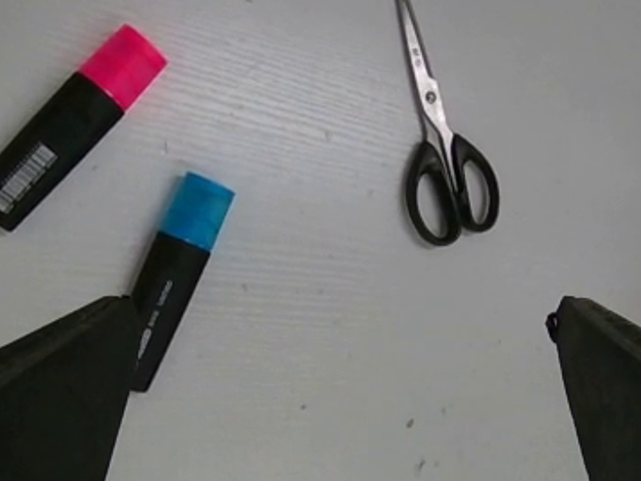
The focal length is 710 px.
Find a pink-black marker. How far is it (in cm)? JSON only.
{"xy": [114, 76], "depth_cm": 31.1}
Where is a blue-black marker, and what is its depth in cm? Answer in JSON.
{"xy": [185, 237], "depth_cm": 32.8}
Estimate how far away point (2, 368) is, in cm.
10.2
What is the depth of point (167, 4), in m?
0.339
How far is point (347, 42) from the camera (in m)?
0.388
